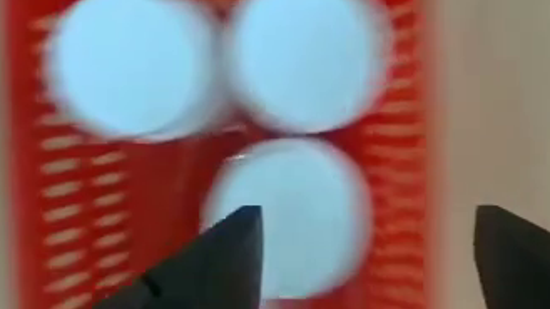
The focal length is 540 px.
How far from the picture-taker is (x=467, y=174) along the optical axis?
0.642ft

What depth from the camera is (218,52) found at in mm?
141

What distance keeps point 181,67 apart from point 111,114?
0.065 feet

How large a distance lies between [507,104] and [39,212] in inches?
6.24

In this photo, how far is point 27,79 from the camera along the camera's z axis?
152 mm

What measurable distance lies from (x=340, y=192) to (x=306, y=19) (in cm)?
4.1

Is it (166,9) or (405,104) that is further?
(405,104)

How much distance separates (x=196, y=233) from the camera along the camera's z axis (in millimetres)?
203

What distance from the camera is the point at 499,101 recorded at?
193 millimetres

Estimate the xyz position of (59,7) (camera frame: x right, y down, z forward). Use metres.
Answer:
(-0.059, -0.041, 0.157)

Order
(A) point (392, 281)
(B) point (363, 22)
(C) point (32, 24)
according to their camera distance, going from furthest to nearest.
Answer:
(A) point (392, 281)
(C) point (32, 24)
(B) point (363, 22)

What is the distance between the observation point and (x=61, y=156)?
16.5 cm

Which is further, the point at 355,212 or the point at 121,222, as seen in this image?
the point at 121,222

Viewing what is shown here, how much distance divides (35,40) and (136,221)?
2.84 inches

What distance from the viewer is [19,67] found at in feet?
0.49

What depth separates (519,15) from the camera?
190 millimetres

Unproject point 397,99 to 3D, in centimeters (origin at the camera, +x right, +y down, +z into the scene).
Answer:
(3.6, -1.6, 15.7)

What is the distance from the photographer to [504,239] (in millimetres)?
89

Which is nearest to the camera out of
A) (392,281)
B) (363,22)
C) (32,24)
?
(363,22)

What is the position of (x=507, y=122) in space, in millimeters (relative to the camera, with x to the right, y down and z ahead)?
(86, -12, 193)

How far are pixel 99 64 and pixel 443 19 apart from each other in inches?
4.84

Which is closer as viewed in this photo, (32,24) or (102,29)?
(102,29)

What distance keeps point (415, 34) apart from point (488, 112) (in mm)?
64
